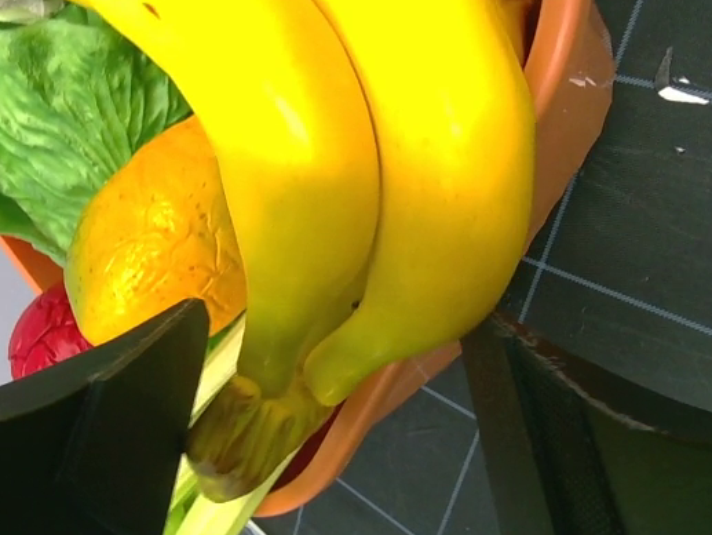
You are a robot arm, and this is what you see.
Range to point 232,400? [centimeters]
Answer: around 13.1 cm
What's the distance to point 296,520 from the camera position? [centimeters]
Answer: around 43.8 cm
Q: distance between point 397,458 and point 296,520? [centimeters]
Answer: around 12.3 cm
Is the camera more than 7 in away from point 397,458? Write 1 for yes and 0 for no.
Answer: 1
